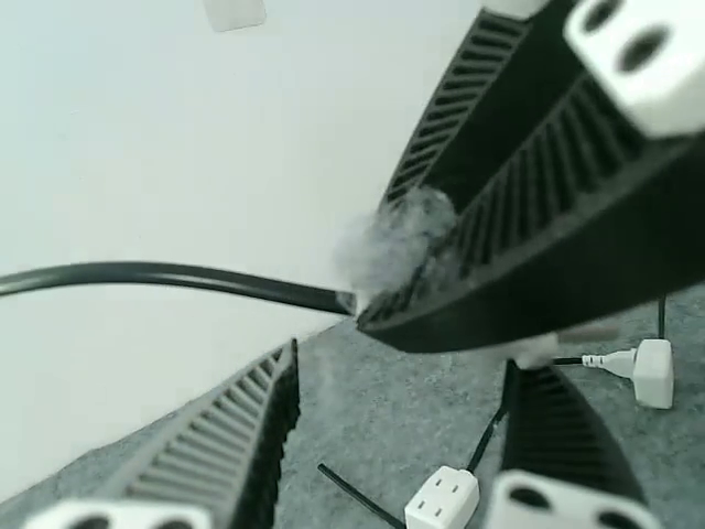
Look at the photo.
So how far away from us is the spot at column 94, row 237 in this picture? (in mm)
462 mm
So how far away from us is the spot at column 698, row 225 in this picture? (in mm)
53 mm
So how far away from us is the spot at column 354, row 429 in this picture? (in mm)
430 mm
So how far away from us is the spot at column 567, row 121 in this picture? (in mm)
74 mm
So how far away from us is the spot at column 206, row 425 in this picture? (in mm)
93 mm
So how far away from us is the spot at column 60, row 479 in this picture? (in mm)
487 mm
